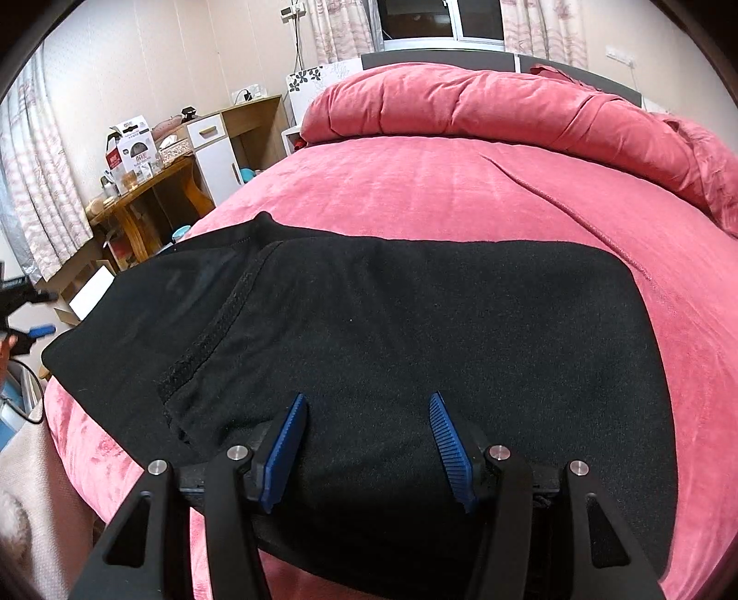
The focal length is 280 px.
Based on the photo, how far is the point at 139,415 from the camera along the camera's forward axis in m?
0.135

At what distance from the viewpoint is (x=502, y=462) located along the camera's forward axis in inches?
2.62

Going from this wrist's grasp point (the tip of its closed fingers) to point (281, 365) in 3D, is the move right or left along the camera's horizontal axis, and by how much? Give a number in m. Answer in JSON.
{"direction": "left", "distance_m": 0.045}

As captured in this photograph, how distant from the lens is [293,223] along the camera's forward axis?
297mm

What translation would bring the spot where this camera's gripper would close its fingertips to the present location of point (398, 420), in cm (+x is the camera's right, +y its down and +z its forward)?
(1.2, 0.4, -2.0)

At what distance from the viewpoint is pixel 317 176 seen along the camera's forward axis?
1.366 feet

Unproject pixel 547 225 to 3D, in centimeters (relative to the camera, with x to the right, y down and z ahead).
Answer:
(17.8, -9.5, 22.5)

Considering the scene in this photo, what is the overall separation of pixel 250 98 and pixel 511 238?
7.698ft

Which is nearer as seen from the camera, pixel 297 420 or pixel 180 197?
pixel 297 420

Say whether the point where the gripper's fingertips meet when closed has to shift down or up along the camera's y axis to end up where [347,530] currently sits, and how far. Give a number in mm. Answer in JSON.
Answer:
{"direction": "down", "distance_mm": 41}

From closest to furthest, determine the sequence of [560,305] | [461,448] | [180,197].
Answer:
[461,448]
[560,305]
[180,197]

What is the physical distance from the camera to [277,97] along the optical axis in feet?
5.118

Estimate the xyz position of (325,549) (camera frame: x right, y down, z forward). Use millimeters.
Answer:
(-16, 87, 81)

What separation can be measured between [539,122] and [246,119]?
193.5 centimetres

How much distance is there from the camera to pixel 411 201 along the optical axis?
0.287 metres

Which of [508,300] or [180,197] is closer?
[508,300]

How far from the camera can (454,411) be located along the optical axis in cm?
9.5

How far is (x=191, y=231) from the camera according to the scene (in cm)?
41.0

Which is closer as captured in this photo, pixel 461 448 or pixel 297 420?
pixel 461 448

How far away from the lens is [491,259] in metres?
0.155

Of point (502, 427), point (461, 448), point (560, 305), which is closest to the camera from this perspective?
point (461, 448)

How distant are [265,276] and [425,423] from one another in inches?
5.54

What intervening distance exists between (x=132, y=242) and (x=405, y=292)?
128.0 cm

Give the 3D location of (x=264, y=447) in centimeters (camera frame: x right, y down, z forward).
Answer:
(-3.1, 3.9, 7.7)

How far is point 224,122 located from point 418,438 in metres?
1.836

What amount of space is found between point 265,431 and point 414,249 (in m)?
0.139

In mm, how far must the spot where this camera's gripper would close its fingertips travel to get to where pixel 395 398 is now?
16
